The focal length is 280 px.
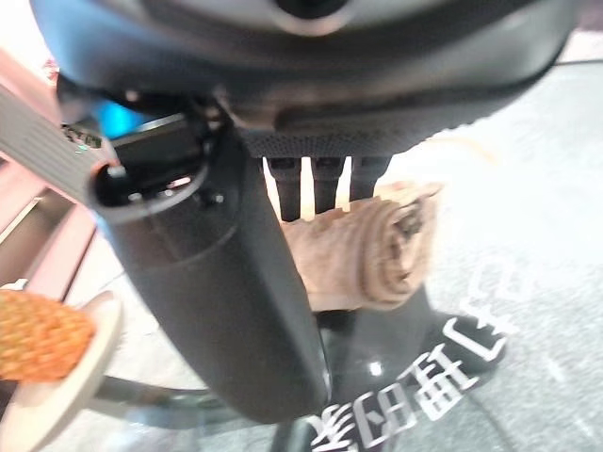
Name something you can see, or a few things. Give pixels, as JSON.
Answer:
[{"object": "pineapple", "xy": [37, 334]}, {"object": "roll", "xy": [377, 250]}]

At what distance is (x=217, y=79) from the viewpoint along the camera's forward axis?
1.91 inches

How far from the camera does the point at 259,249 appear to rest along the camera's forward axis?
62 millimetres

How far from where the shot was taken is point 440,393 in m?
0.130

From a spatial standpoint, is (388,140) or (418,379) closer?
(388,140)

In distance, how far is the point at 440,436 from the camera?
121 mm

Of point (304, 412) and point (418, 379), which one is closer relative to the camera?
point (304, 412)

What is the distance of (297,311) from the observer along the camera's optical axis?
0.074m

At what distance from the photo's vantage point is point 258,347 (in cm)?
6.9

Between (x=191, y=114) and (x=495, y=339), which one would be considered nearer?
(x=191, y=114)

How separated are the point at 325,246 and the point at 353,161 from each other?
0.039m

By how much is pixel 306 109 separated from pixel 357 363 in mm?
149

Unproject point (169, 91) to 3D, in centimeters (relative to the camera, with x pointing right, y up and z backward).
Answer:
(-2.4, 2.5, -5.1)

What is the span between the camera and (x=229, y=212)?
0.055 m

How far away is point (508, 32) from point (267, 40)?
3.8 cm

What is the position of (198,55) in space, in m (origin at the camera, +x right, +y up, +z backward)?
(-0.016, 0.028, -0.045)

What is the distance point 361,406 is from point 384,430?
1.6cm

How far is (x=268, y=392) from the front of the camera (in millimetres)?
77
